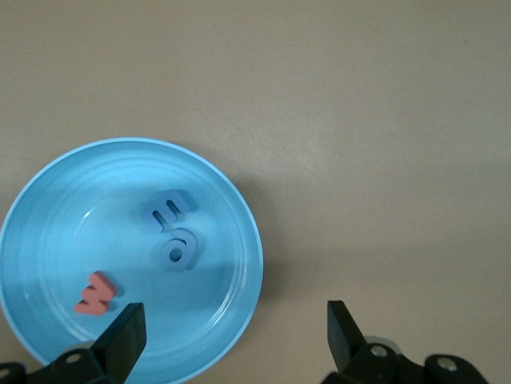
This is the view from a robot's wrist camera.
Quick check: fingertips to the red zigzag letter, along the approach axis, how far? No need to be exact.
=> approx. 0.08 m
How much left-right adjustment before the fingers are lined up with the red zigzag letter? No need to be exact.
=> 0.12 m to the left
